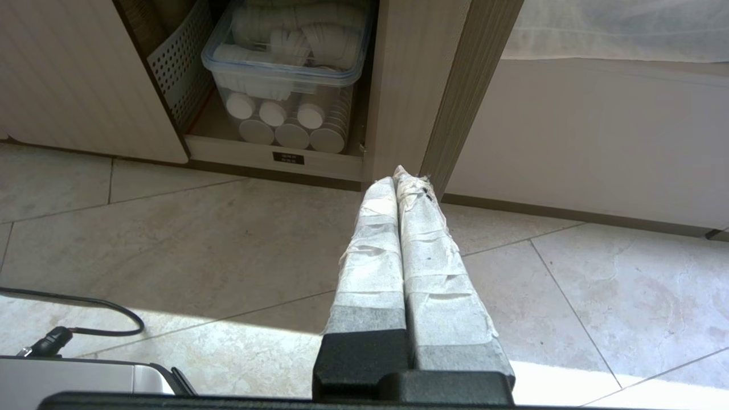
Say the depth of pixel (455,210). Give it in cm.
89.6

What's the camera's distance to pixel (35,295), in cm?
70.1

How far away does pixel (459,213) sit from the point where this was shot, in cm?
89.2

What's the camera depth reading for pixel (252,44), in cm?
71.9

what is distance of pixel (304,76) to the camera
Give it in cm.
65.3

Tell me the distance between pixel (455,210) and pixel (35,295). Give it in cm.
89.4

